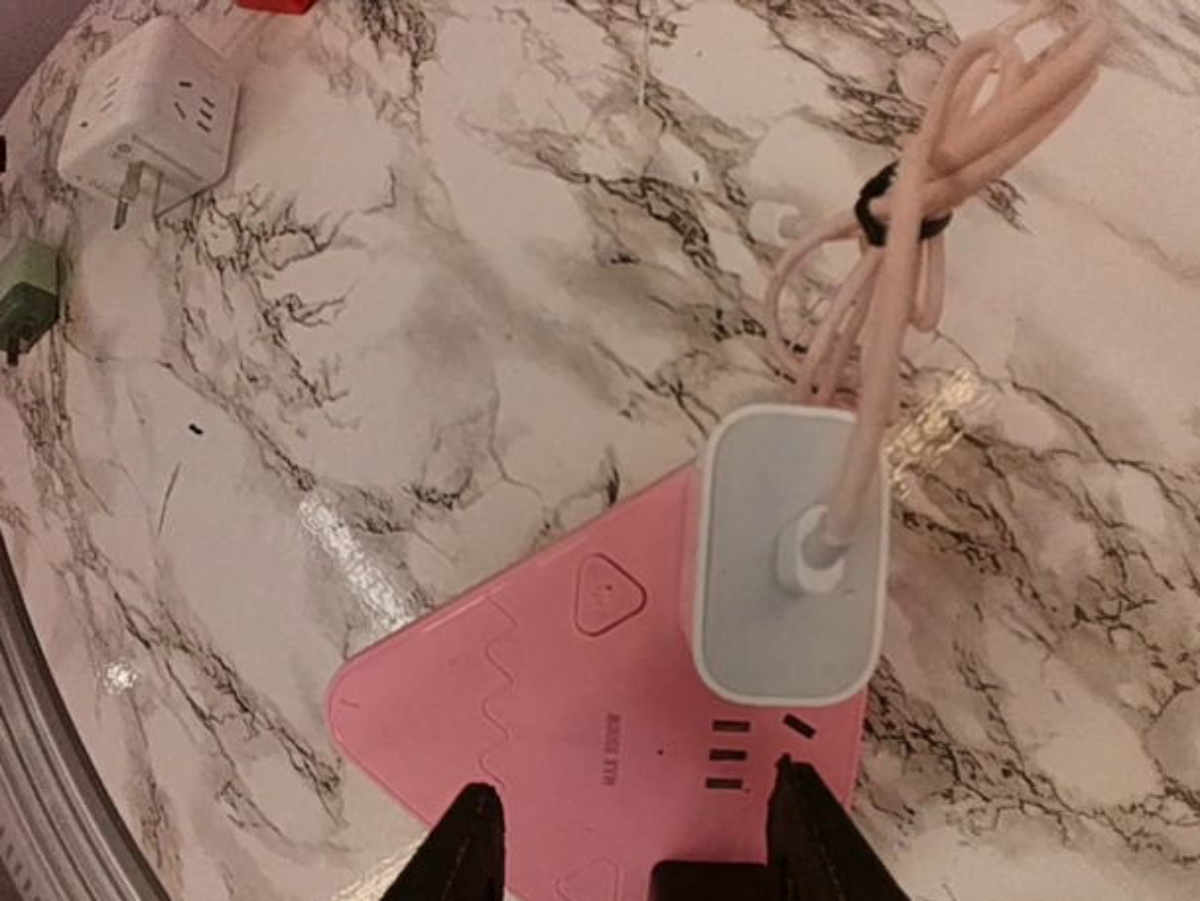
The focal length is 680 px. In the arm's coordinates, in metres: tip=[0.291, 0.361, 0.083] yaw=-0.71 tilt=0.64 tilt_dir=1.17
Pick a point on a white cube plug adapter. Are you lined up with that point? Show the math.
White cube plug adapter: at (154, 103)
Where the gripper would land, going straight down: (660, 753)
Gap right in the image ≈ -0.173 m
Gap up in the image ≈ 0.195 m
Image right, in the arm's axes = (cos(yaw), sin(yaw)) = (cos(-0.71), sin(-0.71)) = (0.758, -0.652)
Image up, in the arm's axes = (-sin(yaw), cos(yaw)) = (0.652, 0.758)
Move = gap right × image right + gap up × image up = -0.173 × (0.758, -0.652) + 0.195 × (0.652, 0.758) = (-0.004, 0.261) m
Goal = tip + move = (0.291, 0.361) + (-0.004, 0.261) = (0.287, 0.622) m
Length of the move = √((-0.004)² + 0.261²) = 0.261 m
Lined up (within 0.02 m)? 0.261 ≥ 0.02, so no
